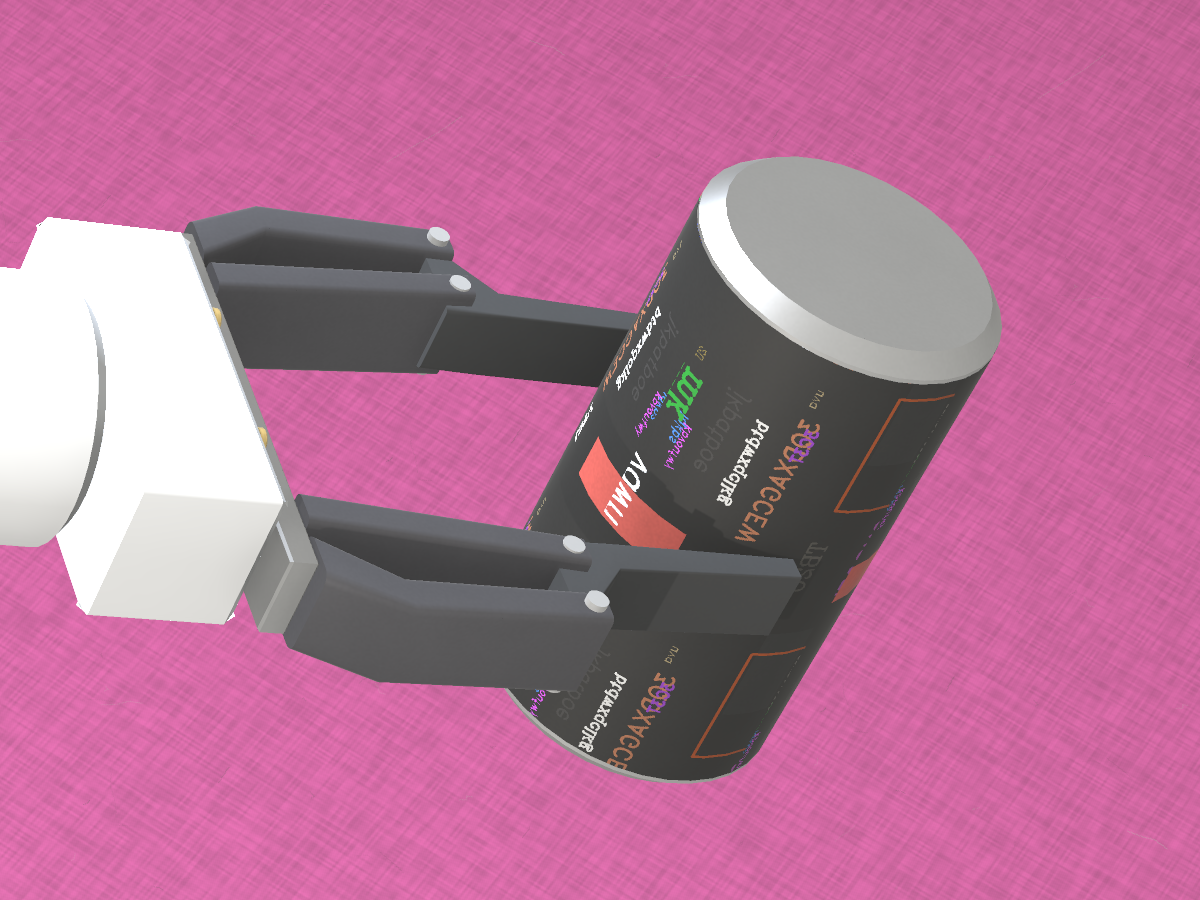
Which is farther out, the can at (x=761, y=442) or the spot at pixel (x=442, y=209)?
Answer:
The spot at pixel (x=442, y=209).
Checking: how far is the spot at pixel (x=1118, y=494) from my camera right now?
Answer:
Approx. 2.34 m.
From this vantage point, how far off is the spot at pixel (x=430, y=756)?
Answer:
Approx. 2.20 m.
